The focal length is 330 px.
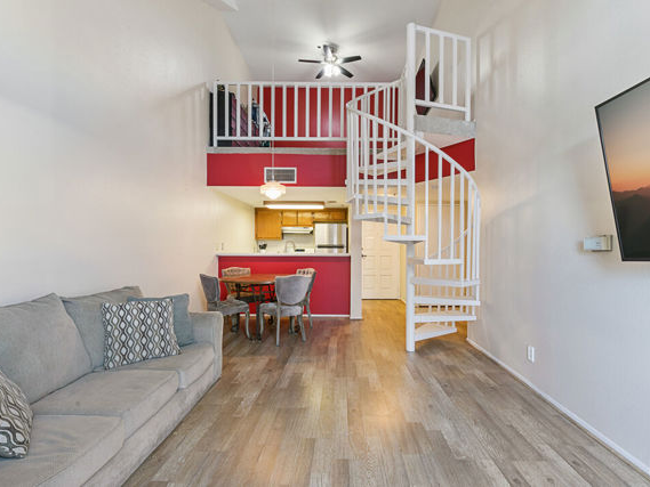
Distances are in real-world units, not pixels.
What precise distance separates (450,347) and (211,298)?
3072mm

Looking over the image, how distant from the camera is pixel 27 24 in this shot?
7.10 feet

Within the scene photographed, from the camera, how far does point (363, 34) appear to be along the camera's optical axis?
596 centimetres

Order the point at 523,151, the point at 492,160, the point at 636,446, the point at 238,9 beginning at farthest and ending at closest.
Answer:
the point at 238,9
the point at 492,160
the point at 523,151
the point at 636,446

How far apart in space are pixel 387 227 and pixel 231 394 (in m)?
2.37

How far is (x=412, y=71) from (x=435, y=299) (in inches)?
104

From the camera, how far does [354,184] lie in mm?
4073

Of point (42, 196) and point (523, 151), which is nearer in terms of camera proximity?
point (42, 196)

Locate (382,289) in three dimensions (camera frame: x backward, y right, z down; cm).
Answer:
(-793, 140, 110)

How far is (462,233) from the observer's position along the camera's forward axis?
3.64 metres

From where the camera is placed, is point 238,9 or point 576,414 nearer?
point 576,414

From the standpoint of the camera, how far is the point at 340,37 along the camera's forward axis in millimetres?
6040

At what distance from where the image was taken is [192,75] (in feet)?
14.5

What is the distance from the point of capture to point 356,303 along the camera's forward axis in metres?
5.60

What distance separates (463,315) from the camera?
12.9ft

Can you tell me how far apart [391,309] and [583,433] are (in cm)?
454

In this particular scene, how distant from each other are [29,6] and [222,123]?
2960 millimetres

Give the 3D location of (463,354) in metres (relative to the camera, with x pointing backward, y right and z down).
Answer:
(-3.78, 1.62, 1.29)

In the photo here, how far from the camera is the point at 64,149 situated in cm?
246

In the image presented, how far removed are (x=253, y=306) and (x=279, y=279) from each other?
1.97 metres

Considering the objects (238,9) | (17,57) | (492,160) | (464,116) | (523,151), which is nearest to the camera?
(17,57)

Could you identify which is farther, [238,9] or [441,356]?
[238,9]

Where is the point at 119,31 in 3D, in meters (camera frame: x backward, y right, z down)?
(-2.99, -1.80, -1.87)
